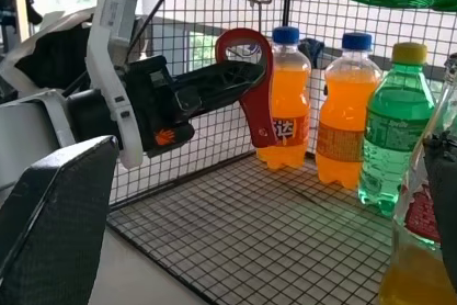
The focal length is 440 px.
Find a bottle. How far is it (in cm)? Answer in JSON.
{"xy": [401, 104], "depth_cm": 37.0}
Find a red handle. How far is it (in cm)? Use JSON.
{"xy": [255, 103], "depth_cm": 34.2}
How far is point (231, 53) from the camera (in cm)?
33.7
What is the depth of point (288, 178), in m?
0.479
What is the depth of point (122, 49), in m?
0.275
